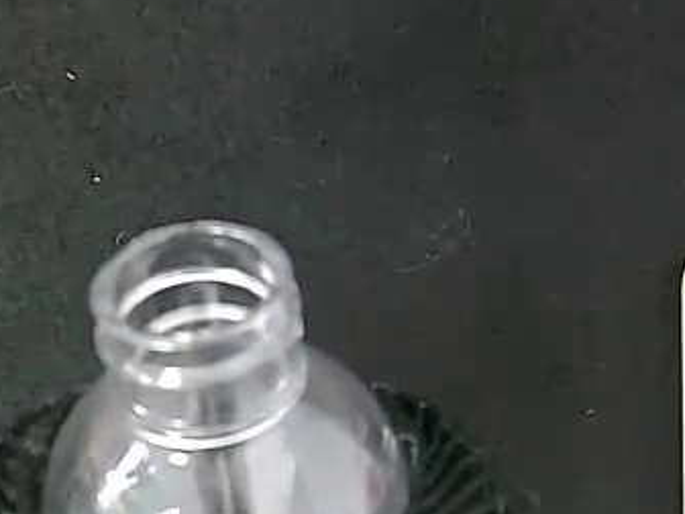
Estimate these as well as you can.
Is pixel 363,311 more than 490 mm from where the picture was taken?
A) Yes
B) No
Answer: B)
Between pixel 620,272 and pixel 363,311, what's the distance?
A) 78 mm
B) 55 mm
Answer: B)
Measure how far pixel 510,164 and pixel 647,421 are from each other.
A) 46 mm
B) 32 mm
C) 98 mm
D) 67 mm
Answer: D)
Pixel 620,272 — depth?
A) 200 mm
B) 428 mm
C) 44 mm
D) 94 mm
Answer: A)
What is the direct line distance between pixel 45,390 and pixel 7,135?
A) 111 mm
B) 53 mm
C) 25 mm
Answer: B)
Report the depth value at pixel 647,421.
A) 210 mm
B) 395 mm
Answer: A)
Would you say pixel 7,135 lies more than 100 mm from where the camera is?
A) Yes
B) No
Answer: A)
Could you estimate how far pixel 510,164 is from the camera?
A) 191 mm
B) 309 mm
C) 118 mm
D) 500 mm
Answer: A)
